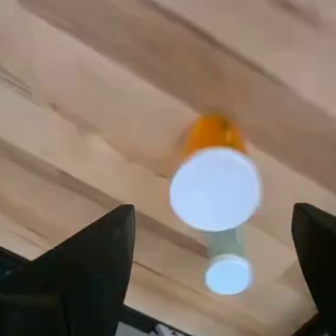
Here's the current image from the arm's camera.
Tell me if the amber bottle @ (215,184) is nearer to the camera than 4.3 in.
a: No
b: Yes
a
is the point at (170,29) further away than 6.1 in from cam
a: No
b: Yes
b
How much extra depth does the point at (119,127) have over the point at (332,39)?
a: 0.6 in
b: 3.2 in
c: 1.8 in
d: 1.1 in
c
